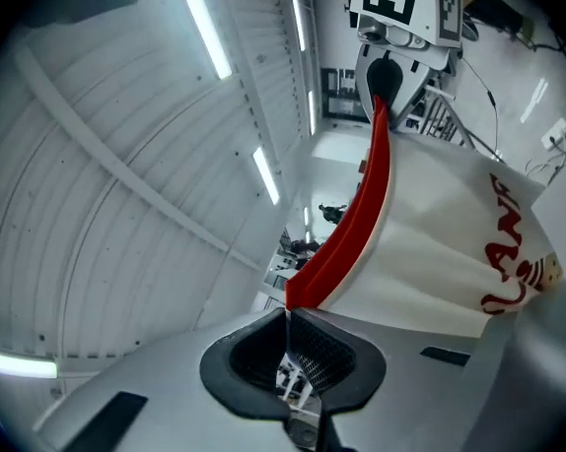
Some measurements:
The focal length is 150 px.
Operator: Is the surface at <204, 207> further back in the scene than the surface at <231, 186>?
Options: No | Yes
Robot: No
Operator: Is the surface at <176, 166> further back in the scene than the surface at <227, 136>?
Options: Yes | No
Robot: No
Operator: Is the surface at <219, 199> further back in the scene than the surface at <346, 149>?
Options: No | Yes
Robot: No
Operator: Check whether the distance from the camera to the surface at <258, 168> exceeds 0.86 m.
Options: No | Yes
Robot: Yes
